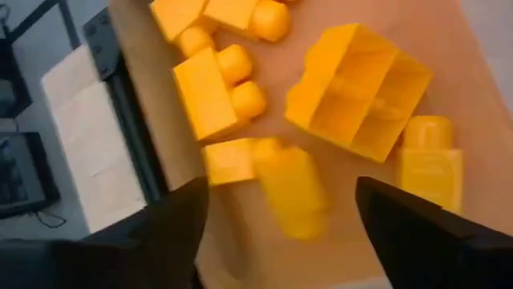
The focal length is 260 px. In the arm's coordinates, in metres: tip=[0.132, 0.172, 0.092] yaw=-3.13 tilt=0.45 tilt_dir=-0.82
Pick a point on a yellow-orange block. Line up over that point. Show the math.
Yellow-orange block: at (431, 160)
Spot straight below the gripper: (304, 173)
Offset right in the image ≈ 0.073 m
Offset up in the image ≈ 0.010 m
Image right, in the arm's axes = (cos(yaw), sin(yaw)) = (cos(-3.13), sin(-3.13)) = (-1.000, -0.012)
Image up, in the arm's axes = (-sin(yaw), cos(yaw)) = (0.012, -1.000)
Move = offset right * image right + offset up * image up = 0.073 * (-1.000, -0.012) + 0.010 * (0.012, -1.000) = (-0.073, -0.011) m
New position = tip + move = (0.132, 0.172) + (-0.073, -0.011) = (0.059, 0.161) m
Distance to move = sqrt((-0.073)^2 + (-0.011)^2) = 0.074 m
Lined up already (within 0.02 m)? 0.074 >= 0.02, so no
